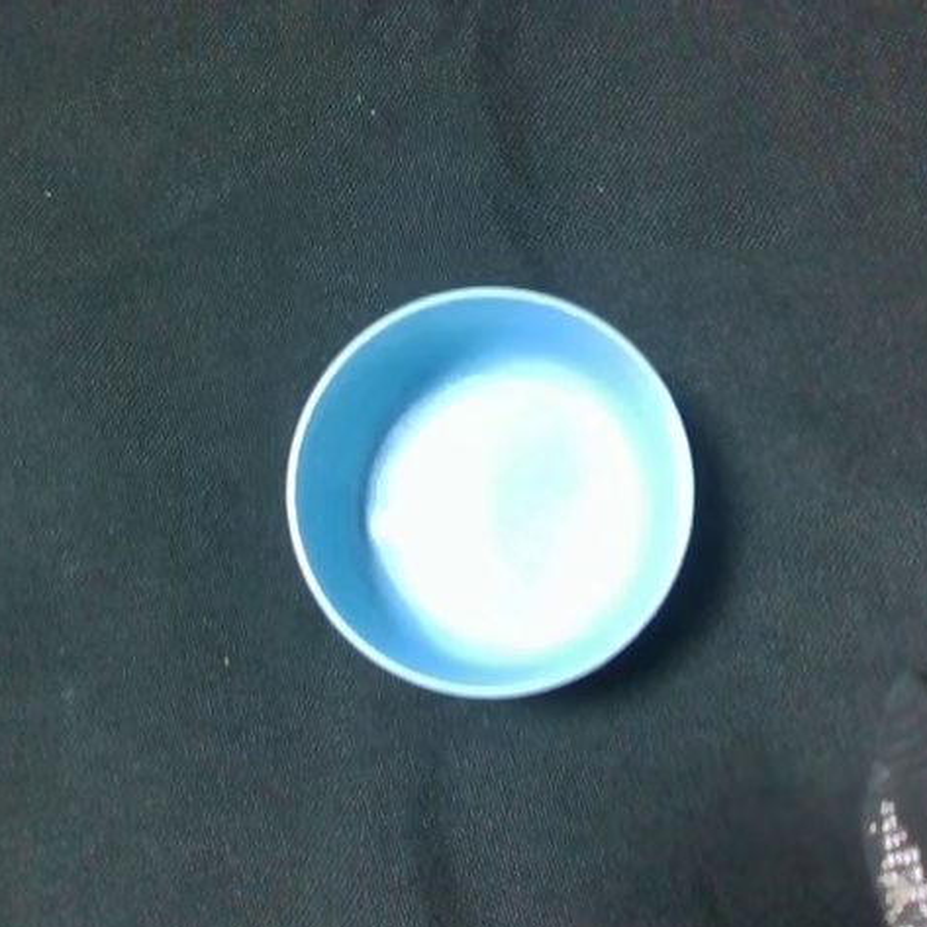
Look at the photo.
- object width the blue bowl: 4 inches
